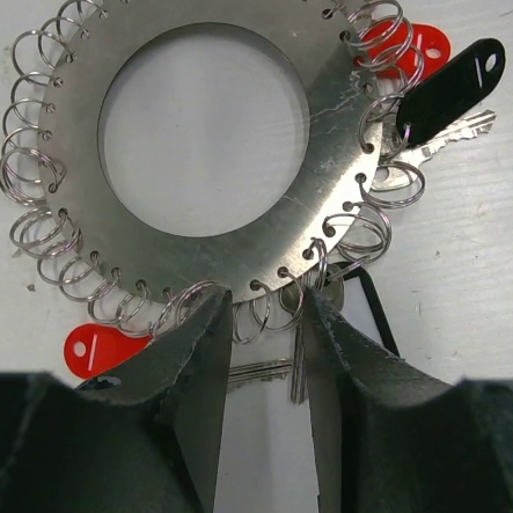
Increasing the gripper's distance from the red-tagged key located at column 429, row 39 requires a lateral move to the left.
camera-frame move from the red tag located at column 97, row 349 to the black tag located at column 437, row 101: 12.8 cm right, 9.3 cm up and 1.5 cm back
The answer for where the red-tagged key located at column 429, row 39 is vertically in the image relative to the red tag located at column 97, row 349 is up.
